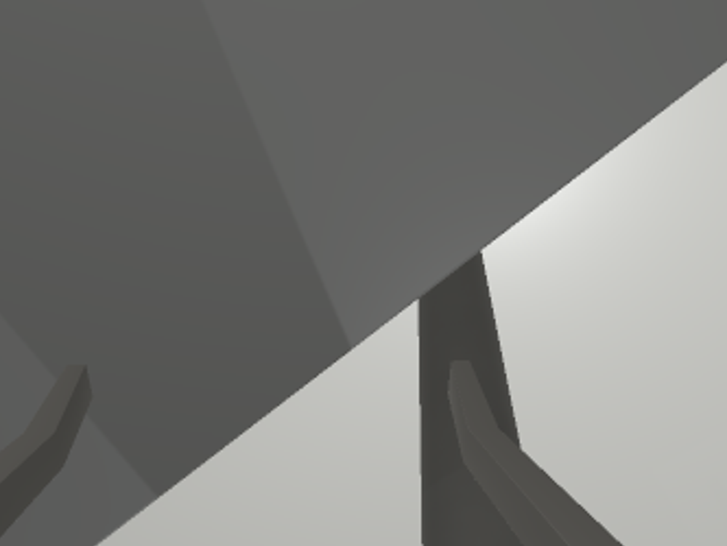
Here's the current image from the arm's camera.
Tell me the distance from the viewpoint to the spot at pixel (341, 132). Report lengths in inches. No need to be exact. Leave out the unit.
9

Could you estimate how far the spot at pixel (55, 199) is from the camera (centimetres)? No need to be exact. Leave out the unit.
25

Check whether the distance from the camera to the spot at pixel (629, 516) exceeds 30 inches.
yes

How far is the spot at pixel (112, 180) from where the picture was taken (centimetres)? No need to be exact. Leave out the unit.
24

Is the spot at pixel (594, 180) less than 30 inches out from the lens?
no

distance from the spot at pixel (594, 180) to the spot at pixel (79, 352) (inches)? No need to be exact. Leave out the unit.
42

